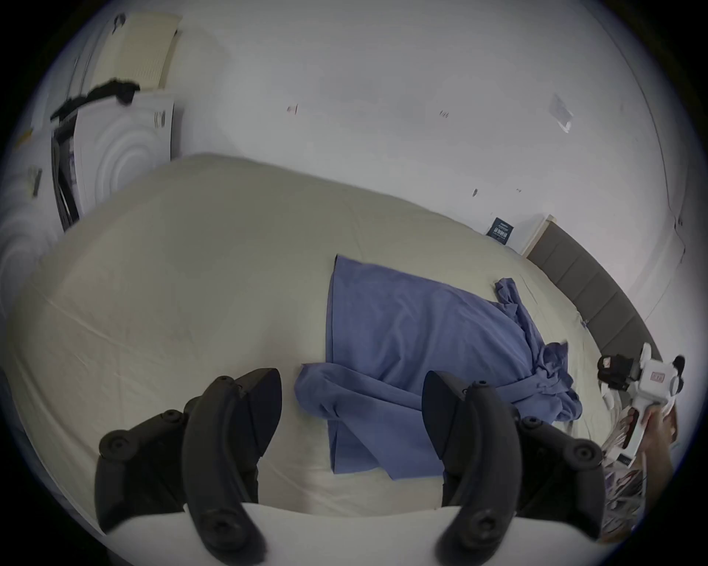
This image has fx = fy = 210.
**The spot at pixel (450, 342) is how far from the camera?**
roughly 30.3 centimetres

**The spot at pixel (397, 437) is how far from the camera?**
roughly 17.0 centimetres

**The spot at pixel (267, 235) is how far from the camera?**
roughly 37.5 centimetres

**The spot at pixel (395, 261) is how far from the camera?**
roughly 44.7 centimetres

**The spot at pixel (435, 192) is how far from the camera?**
roughly 93.6 centimetres

